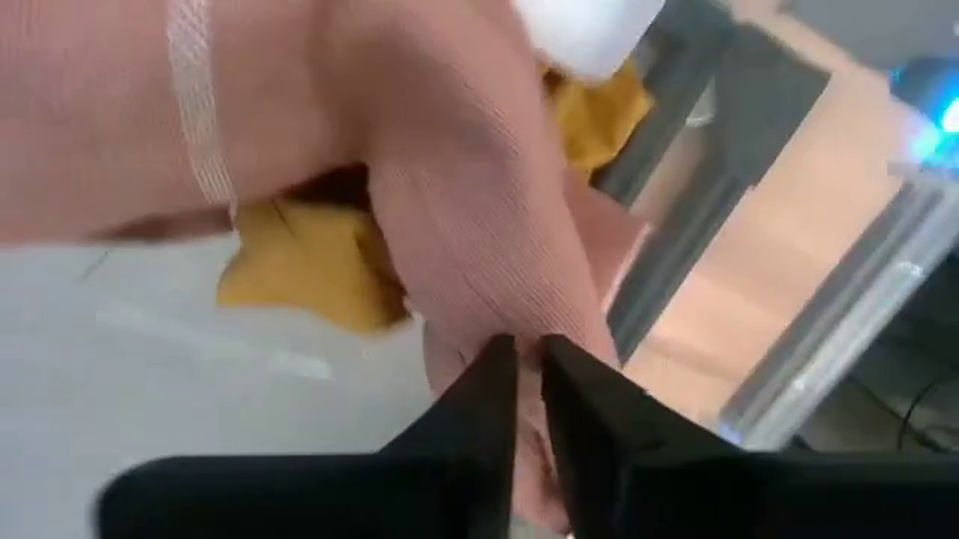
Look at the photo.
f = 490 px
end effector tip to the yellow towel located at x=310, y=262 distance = 0.065 meters
